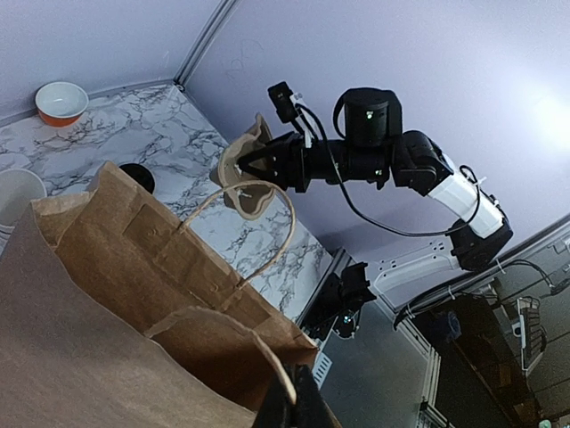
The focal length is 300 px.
So is the spot at <142, 275> further from the camera than 60 cm, would you say?
No
Quick one: depth of the spot at <137, 256>?
24.4 cm
i need the depth for the spot at <314, 153>
39.2 cm
Measure how far the spot at <461, 185> and the spot at <223, 179> are from each other.
34.1 cm
which one closer to camera, the spot at <379, 58> or the spot at <346, 242>?
The spot at <379, 58>
Depth to the spot at <223, 179>, please.
40.2 cm
